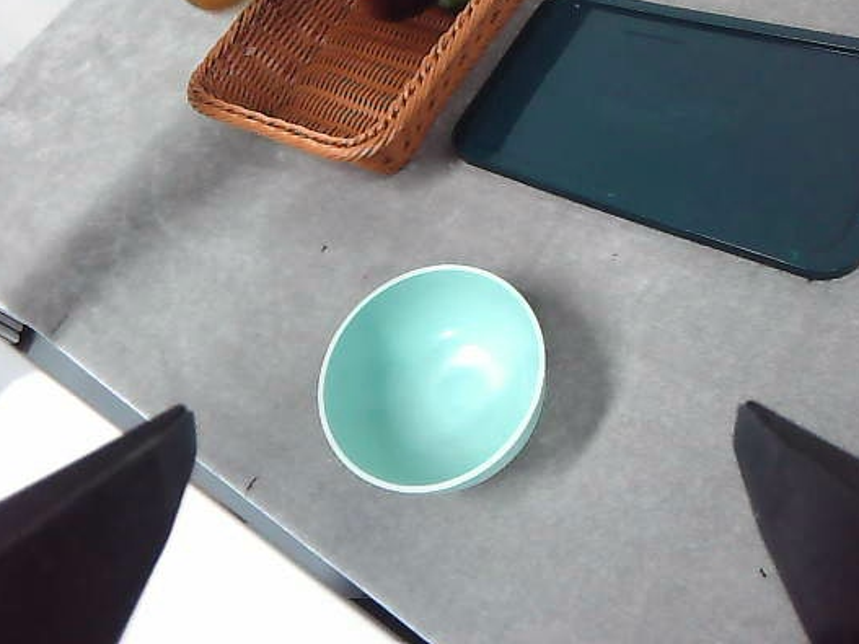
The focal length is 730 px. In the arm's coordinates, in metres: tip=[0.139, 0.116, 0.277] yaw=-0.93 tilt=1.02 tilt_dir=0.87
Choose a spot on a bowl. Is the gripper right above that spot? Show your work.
Bowl: at (432, 377)
Where the gripper would land: (665, 642)
Error right in the picture ≈ -0.108 m
Error up in the picture ≈ 0.136 m
Picture right, in the arm's axes = (cos(yaw), sin(yaw)) = (cos(-0.93), sin(-0.93)) = (0.598, -0.802)
Picture up, in the arm's axes = (-sin(yaw), cos(yaw)) = (0.802, 0.598)
Move = error right × picture right + error up × picture up = -0.108 × (0.598, -0.802) + 0.136 × (0.802, 0.598) = (0.044, 0.168) m
Goal = tip + move = (0.139, 0.116) + (0.044, 0.168) = (0.183, 0.284) m
Length of the move = √(0.044² + 0.168²) = 0.174 m
Lined up (within 0.02 m)? 0.174 ≥ 0.02, so no
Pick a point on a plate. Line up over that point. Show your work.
Plate: at (696, 131)
Where the gripper would land: (665, 642)
Error right in the picture ≈ 0.062 m
Error up in the picture ≈ 0.273 m
Picture right, in the arm's axes = (cos(yaw), sin(yaw)) = (cos(-0.93), sin(-0.93)) = (0.598, -0.802)
Picture up, in the arm's axes = (-sin(yaw), cos(yaw)) = (0.802, 0.598)
Move = error right × picture right + error up × picture up = 0.062 × (0.598, -0.802) + 0.273 × (0.802, 0.598) = (0.256, 0.114) m
Goal = tip + move = (0.139, 0.116) + (0.256, 0.114) = (0.395, 0.230) m
Length of the move = √(0.256² + 0.114²) = 0.280 m
Already lined up (within 0.02 m)? 0.280 ≥ 0.02, so no
